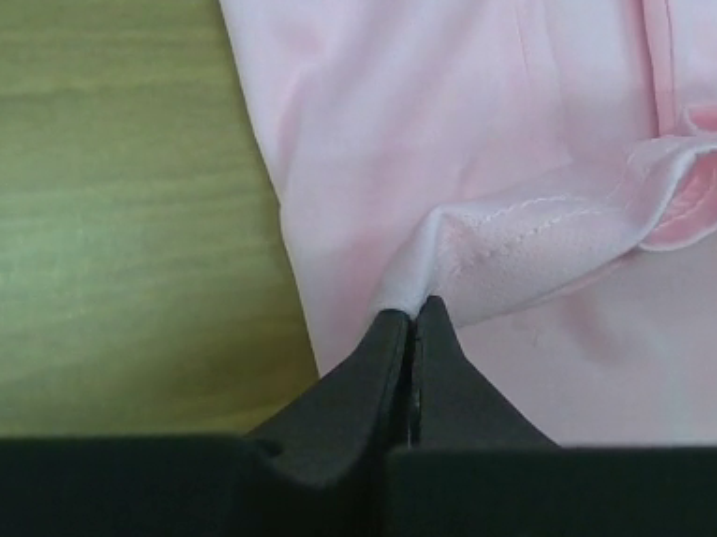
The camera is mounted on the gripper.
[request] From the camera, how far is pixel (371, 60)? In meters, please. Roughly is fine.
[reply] 0.21 m
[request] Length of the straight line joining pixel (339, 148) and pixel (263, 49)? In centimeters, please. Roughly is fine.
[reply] 4 cm
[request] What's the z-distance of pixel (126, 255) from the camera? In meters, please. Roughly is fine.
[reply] 0.21 m
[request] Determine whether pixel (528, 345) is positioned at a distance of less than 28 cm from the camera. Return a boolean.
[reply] True
